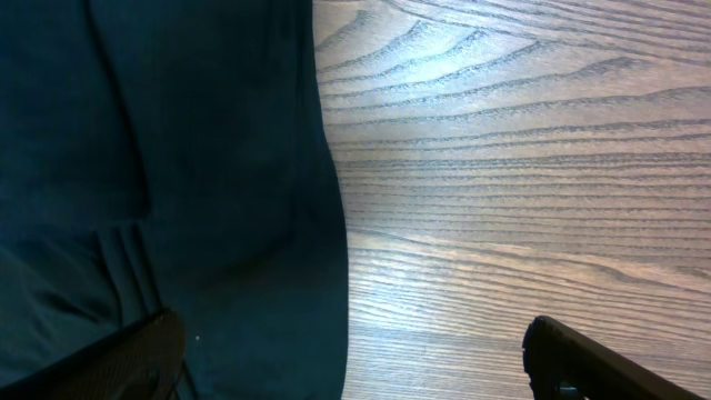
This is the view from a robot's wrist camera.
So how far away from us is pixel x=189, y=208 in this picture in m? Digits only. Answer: 0.201
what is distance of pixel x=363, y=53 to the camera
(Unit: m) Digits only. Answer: 0.190
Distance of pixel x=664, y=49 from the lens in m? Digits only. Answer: 0.193
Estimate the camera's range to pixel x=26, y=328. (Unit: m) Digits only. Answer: 0.227
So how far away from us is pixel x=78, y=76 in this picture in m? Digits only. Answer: 0.168
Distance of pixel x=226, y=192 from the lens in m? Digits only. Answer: 0.200
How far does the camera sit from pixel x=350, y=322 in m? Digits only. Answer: 0.248
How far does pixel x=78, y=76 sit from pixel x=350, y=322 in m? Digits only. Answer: 0.207
